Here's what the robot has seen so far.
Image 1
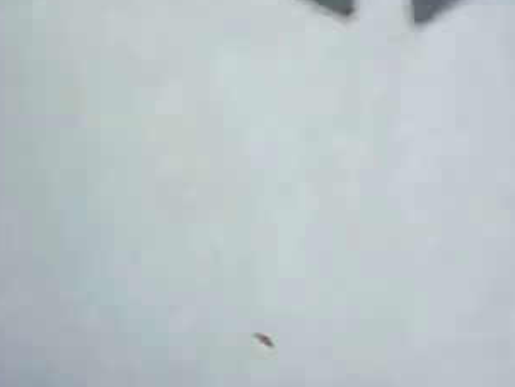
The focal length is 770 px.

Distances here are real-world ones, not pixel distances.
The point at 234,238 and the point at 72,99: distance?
6.0 cm
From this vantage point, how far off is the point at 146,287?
21.6 cm
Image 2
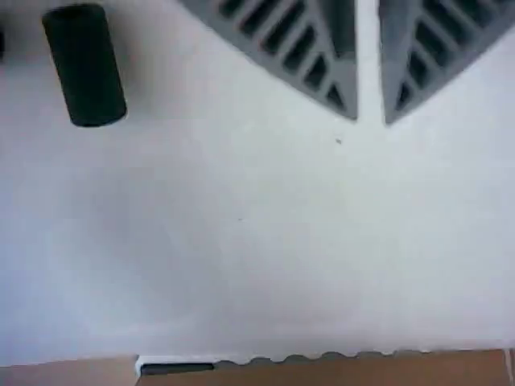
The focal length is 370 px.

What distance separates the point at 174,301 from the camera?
20.8 cm
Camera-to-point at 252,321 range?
21.2 cm
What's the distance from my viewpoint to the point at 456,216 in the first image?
23.4 cm
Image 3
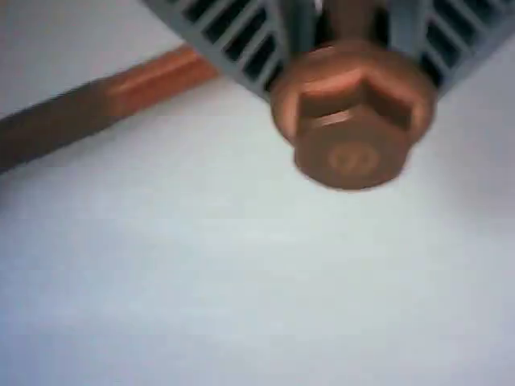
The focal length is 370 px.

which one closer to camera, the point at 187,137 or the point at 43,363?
The point at 187,137
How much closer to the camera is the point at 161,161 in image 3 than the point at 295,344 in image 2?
5.7 cm
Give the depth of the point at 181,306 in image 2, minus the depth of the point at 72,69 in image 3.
7.7 cm
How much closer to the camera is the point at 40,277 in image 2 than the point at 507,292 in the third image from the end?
3.4 cm
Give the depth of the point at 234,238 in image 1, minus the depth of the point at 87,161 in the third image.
7.0 cm
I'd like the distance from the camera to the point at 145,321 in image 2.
20.4 cm
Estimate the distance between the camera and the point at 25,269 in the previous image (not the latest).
20.0 cm
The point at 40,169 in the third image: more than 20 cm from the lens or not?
No
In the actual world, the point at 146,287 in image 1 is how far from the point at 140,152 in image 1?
3.8 cm
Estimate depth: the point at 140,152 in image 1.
21.5 cm
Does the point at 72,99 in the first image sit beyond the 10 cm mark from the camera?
Yes
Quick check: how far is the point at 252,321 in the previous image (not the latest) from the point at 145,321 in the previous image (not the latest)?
6.1 cm
